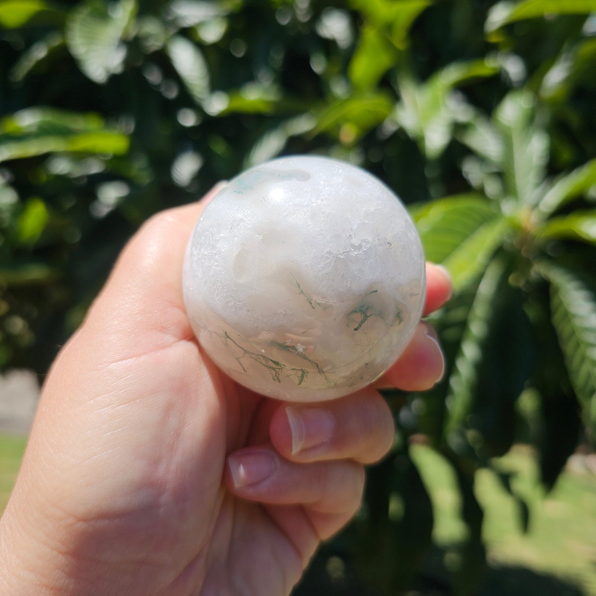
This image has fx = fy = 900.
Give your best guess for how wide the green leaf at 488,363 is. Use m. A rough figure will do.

About 0.06 metres.

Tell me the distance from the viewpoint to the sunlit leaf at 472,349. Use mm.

About 734 millimetres.

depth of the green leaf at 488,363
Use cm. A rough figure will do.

About 76 centimetres.

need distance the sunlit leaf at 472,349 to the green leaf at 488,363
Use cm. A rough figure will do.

About 4 centimetres.

